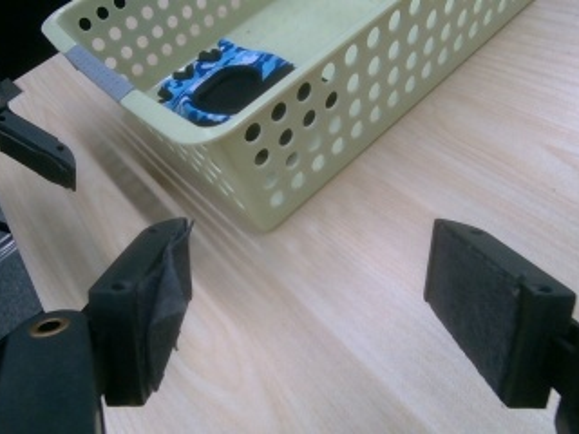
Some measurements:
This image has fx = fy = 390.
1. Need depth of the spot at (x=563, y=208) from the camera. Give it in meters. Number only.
0.191
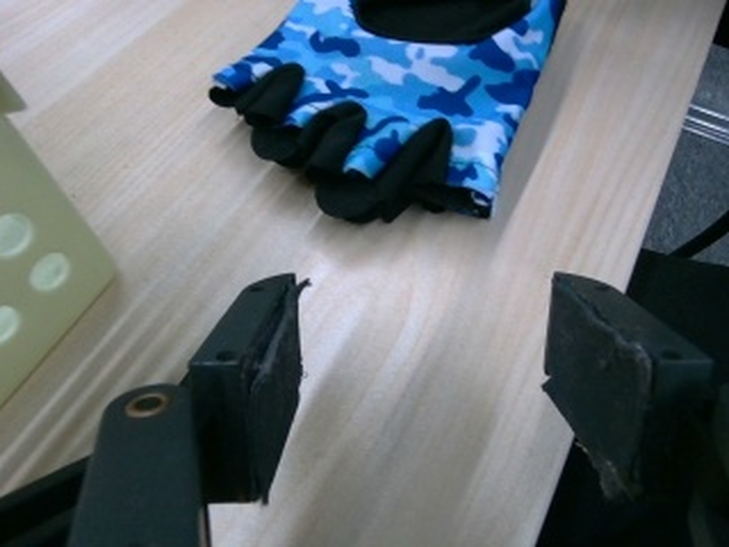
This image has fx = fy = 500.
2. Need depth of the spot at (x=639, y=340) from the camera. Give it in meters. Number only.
0.069
